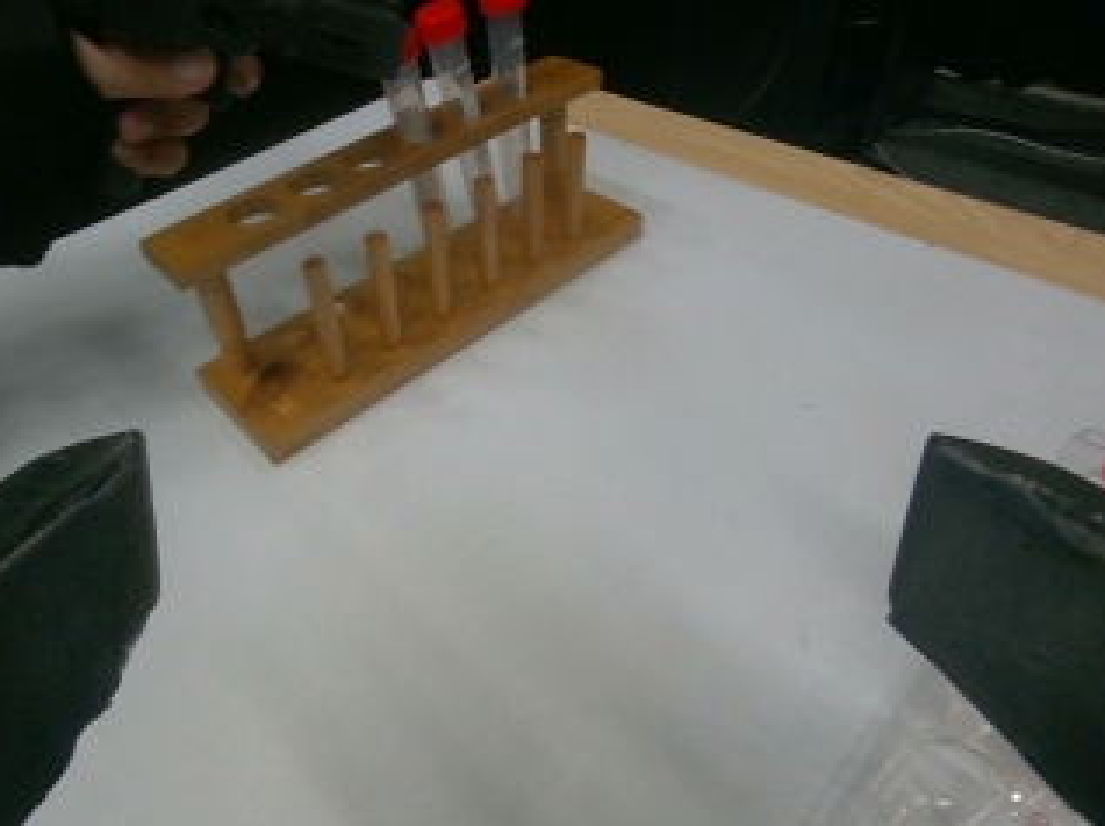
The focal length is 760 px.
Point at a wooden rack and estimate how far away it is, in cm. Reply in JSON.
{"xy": [294, 378], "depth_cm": 33.9}
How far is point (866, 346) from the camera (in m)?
0.34
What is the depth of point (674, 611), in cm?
25.6
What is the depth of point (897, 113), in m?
1.65
